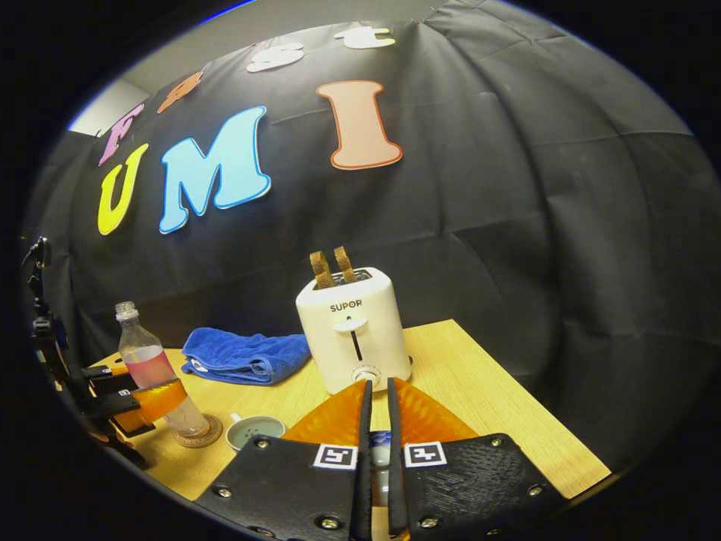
(1) Can you tell how far point (399, 150) is from the camera? Roughly is fine.
Solution: 471 millimetres
(2) What's the camera depth reading for point (343, 128)? Roughly is fine.
Solution: 457 millimetres
(3) Estimate depth: point (351, 199). Roughly is fine.
Solution: 475 millimetres
(4) Checking: how far is point (559, 268) from my camera right now? Roughly is fine.
Solution: 310 millimetres
(5) Give me the range from the camera to point (258, 355). Roughly is fine.
Solution: 347 millimetres
(6) which is deeper point (511, 327) or point (348, 349)
Solution: Point (511, 327)
